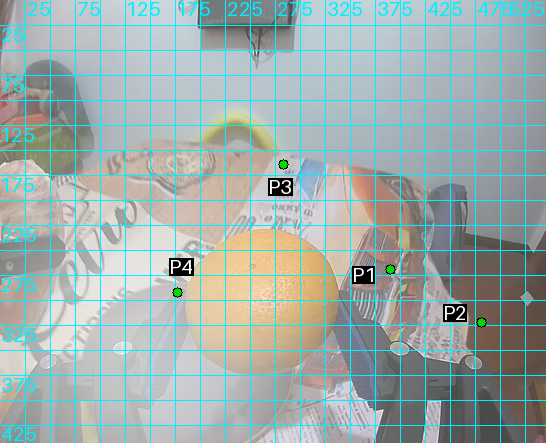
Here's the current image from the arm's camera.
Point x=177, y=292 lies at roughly 4 in from the camera.
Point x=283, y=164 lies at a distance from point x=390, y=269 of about 11 in.
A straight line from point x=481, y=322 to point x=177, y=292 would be 54 in long.
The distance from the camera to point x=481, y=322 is 36 in.
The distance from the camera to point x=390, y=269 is 13 in.
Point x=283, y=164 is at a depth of 20 in.
